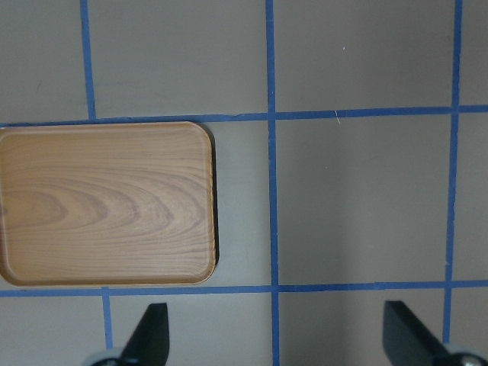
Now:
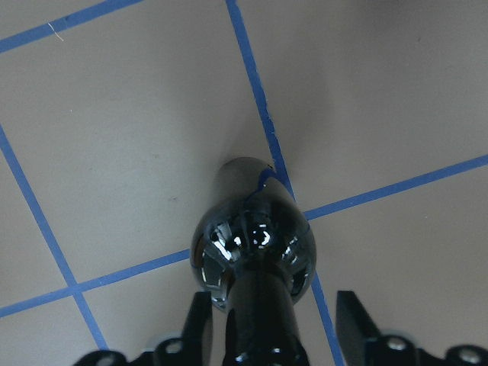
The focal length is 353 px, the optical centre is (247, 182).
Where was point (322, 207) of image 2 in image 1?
[469, 280]
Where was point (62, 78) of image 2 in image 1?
[330, 146]
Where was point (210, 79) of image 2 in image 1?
[424, 173]
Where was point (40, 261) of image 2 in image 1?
[260, 261]
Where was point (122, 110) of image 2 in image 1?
[360, 176]
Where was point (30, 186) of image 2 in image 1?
[277, 207]
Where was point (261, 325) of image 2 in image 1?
out of view
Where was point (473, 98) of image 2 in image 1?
out of view
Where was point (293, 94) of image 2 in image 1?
[474, 198]
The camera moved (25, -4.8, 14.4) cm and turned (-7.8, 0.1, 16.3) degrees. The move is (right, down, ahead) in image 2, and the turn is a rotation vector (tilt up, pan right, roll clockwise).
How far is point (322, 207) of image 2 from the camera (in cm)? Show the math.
In image 1: (469, 280)
Lens distortion: small
With the camera's turn undone = (469, 280) rotated by (7.8, -0.1, -16.3) degrees = (476, 166)
Disparity in x = 476 - 322 = 154 px
Pixels from centre = 476 - 247 = 229 px
Depth = (focal length * move right - pixels from centre * move ahead) / disparity = (353 * 25 - 229 * 14.4) / 154 = (8825 - 3297.6) / 154 = 5527.4 / 154 = 35.9 cm
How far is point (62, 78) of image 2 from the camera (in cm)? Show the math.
In image 1: (330, 146)
Lens distortion: small
With the camera's turn undone = (330, 146) rotated by (7.8, -0.1, -16.3) degrees = (311, 74)
Disparity in x = 311 - 62 = 249 px
Pixels from centre = 311 - 247 = 64 px
Depth = (focal length * move right - pixels from centre * move ahead) / disparity = (353 * 25 - 64 * 14.4) / 249 = (8825 - 921.6) / 249 = 7903.4 / 249 = 31.7 cm
